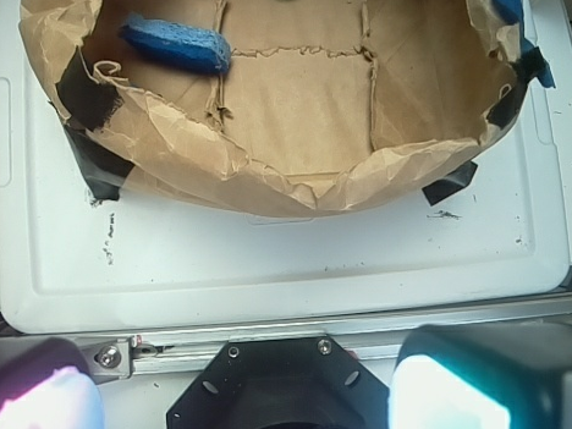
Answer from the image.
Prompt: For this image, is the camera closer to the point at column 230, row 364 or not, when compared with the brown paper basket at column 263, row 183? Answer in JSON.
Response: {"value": false}

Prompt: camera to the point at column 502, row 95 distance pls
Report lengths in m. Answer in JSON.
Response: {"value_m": 0.169}

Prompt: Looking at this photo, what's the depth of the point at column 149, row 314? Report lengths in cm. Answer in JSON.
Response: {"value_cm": 26.5}

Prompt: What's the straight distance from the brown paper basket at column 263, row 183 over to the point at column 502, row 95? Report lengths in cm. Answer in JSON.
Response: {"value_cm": 10.3}

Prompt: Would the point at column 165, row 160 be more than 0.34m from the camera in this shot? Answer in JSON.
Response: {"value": false}

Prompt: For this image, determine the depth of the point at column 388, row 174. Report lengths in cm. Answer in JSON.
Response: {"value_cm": 16.6}

